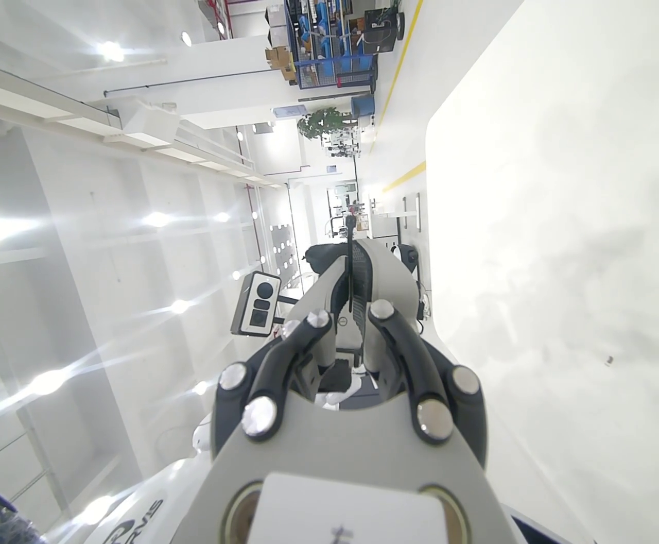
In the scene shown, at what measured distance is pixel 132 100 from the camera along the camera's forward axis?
423.4 centimetres

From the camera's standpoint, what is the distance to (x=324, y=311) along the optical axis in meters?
0.088

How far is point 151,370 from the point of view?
405.5 cm

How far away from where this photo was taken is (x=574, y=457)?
252mm

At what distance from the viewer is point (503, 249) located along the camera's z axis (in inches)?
13.31

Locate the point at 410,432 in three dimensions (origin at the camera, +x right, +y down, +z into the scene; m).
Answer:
(0.015, 0.043, 0.055)

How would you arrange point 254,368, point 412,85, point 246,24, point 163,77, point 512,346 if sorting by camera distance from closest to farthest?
point 254,368
point 512,346
point 412,85
point 163,77
point 246,24

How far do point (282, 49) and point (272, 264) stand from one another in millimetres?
5602

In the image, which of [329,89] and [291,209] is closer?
[329,89]

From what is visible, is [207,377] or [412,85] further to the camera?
[207,377]

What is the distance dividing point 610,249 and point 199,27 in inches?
309.55

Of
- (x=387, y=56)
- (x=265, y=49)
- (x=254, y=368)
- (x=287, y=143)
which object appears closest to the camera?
(x=254, y=368)

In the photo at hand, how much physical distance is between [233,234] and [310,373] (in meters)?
7.268

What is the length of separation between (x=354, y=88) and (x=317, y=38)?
105.3cm

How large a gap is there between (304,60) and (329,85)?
59.1 cm

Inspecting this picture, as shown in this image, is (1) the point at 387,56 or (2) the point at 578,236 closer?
(2) the point at 578,236

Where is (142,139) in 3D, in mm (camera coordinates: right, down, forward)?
(-4044, -2238, 4489)

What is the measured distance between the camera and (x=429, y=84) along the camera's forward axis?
2237 millimetres

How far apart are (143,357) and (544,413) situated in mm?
5546

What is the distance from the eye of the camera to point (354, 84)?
14.594 ft

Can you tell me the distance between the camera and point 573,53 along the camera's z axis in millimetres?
213

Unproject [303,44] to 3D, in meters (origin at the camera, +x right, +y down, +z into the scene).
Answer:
(-0.772, -3.536, 3.869)

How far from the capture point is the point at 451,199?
493mm
